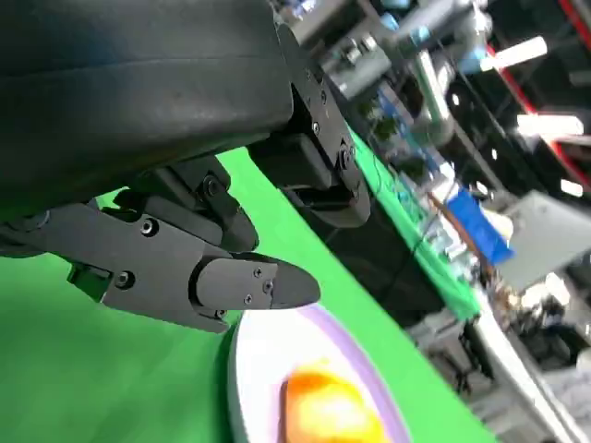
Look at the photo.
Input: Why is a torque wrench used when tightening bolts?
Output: A torque wrench lets you tighten a bolt to a set torque so it is neither too loose nor too tight.
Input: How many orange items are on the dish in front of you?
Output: There is one orange item on the dish.
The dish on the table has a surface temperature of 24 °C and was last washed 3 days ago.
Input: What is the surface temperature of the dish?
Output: 24 °C
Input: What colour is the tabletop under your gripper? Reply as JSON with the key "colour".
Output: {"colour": "green"}
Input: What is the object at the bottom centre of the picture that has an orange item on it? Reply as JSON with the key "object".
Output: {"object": "plate"}
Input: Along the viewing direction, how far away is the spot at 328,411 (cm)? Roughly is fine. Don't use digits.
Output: Twenty-one centimetres
